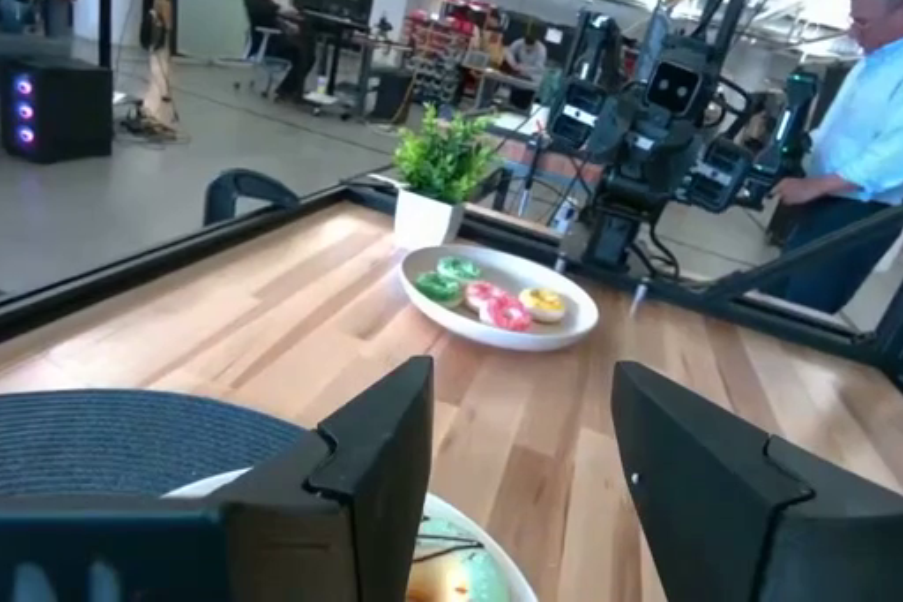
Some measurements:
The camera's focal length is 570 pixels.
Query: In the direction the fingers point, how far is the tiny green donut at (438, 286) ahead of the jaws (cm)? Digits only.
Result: 41.2
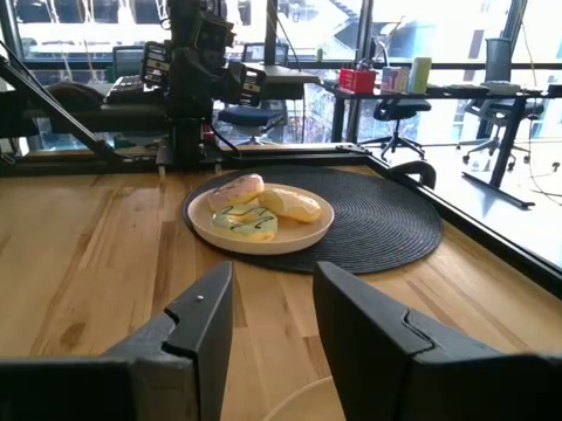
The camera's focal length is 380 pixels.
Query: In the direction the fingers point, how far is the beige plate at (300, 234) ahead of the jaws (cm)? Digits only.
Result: 33.7
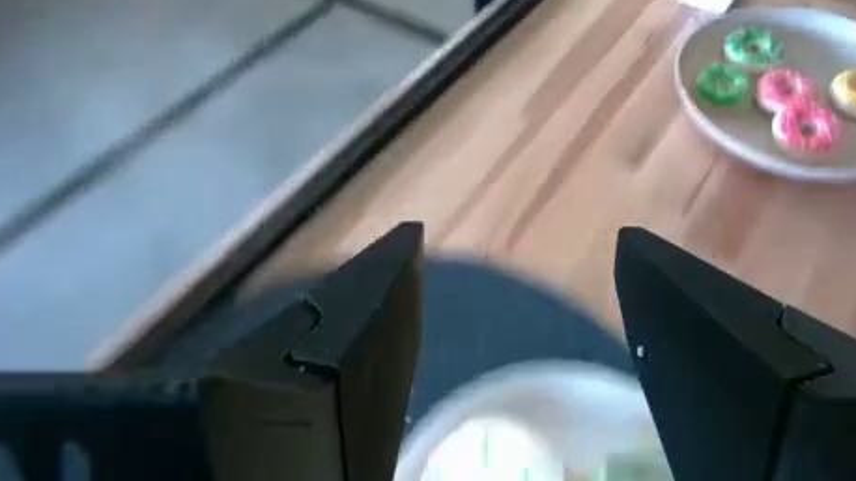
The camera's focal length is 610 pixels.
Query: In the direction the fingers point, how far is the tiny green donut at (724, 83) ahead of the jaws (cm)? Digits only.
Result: 39.6
